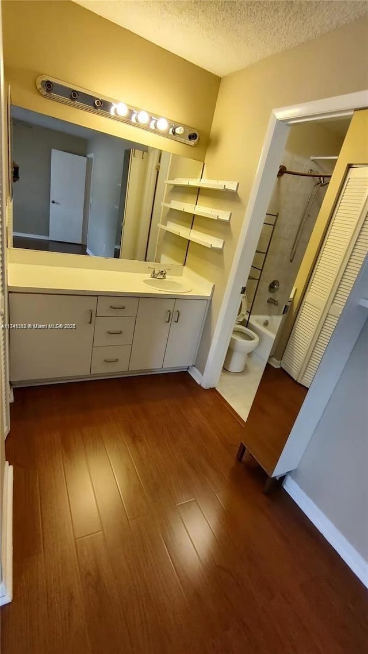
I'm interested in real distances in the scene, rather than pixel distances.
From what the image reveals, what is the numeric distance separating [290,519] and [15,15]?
3.18 meters

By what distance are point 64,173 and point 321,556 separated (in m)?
2.99

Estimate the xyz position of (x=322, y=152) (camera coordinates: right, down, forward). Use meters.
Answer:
(1.47, -1.86, 3.09)

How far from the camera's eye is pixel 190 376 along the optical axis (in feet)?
9.00

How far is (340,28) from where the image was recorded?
1.42 m

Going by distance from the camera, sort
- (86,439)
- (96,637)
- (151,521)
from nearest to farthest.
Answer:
(96,637), (151,521), (86,439)

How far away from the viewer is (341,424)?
148 cm

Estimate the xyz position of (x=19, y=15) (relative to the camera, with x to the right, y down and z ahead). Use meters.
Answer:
(-0.92, -1.74, 1.62)

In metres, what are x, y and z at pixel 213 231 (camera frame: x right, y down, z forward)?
(0.24, -0.78, 2.36)

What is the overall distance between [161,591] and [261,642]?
407 millimetres

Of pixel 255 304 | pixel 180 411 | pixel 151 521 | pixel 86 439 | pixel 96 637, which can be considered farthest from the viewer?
pixel 255 304

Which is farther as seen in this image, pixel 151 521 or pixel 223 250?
pixel 223 250

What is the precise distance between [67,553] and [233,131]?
2.71 meters

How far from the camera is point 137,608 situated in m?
1.12

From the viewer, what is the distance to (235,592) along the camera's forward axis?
1.23 metres

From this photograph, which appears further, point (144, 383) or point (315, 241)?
point (144, 383)

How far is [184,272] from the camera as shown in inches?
110

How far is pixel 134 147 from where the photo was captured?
226cm

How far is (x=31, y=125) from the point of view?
1865 mm

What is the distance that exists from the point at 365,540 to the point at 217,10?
8.99 feet

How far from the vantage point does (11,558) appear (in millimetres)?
1164

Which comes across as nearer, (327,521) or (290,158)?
(327,521)

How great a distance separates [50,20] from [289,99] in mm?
1462
